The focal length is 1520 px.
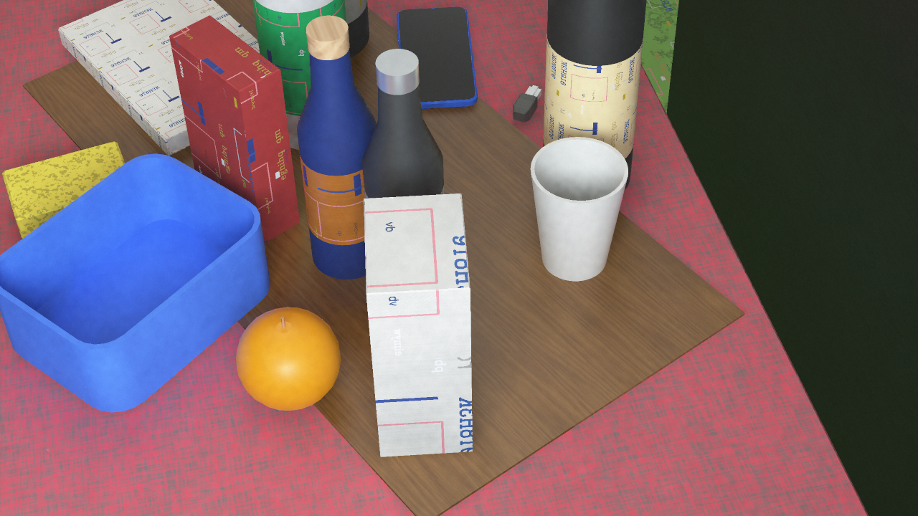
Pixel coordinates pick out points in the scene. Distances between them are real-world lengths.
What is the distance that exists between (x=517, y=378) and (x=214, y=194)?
0.28m

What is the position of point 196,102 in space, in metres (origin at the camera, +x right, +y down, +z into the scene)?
(-0.210, -0.124, 1.216)

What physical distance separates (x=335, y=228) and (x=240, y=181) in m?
0.10

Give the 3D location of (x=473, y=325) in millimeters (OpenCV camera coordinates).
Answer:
(12, 53, 1197)

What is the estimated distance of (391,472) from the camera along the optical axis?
110.0 centimetres

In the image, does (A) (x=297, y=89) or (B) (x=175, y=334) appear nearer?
(B) (x=175, y=334)

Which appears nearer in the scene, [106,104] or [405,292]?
[405,292]

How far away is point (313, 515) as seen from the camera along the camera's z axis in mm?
1078

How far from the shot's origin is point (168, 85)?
4.514 ft

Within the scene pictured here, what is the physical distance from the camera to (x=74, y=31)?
4.702ft

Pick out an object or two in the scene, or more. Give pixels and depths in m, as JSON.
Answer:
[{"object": "cup", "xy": [572, 222], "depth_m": 1.168}, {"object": "box", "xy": [237, 120], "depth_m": 1.172}]

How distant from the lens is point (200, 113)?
4.008ft

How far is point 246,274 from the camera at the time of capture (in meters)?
1.18

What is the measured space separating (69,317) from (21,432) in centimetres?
11.0

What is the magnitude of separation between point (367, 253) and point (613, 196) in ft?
0.77

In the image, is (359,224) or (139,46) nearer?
(359,224)

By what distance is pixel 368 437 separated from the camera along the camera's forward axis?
112.2 cm

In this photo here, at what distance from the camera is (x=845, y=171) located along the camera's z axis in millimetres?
1464
